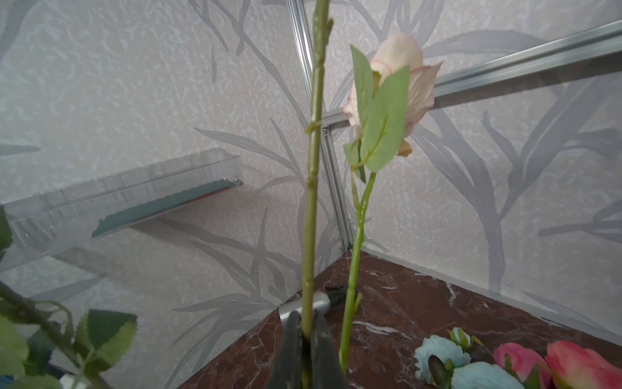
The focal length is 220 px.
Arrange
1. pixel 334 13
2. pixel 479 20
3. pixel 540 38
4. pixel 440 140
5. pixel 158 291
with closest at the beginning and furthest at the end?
1. pixel 540 38
2. pixel 479 20
3. pixel 440 140
4. pixel 158 291
5. pixel 334 13

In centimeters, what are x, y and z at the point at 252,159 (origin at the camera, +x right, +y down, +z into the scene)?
(-13.1, -8.7, 56.4)

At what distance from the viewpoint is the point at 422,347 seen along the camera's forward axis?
1.063ft

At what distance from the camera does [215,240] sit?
0.529 m

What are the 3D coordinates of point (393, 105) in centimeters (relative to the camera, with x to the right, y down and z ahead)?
(4.5, -4.2, 11.0)

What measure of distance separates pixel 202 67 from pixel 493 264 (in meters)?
0.721

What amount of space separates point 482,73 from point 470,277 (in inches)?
15.35

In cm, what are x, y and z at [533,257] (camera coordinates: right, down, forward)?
(40.9, 10.1, 38.7)

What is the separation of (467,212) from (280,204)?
17.17 inches

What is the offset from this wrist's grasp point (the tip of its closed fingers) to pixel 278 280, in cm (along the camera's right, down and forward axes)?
(-7.1, 17.8, 54.0)

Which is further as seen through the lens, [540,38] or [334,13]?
[334,13]

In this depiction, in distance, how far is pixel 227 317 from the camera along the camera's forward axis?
0.556 meters

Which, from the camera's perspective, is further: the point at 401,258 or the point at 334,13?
the point at 401,258

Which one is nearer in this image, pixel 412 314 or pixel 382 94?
pixel 382 94

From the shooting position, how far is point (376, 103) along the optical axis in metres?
0.116

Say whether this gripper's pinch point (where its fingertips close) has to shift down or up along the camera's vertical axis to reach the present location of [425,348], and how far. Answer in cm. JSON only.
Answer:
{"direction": "down", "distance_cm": 15.9}

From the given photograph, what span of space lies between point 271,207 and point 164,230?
25.3cm

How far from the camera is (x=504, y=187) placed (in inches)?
15.18

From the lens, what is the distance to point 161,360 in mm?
480

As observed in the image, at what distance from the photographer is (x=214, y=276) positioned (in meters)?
0.533

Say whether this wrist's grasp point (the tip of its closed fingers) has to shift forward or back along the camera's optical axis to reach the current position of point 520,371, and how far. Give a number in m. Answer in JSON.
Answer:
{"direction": "forward", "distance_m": 0.192}

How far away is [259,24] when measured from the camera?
541 millimetres

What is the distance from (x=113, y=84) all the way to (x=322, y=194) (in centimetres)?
54.1

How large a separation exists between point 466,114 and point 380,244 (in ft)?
1.298

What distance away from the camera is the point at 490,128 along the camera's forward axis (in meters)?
0.371

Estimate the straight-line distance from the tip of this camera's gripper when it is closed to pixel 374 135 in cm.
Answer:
9.5

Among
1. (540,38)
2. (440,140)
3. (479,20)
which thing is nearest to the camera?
(540,38)
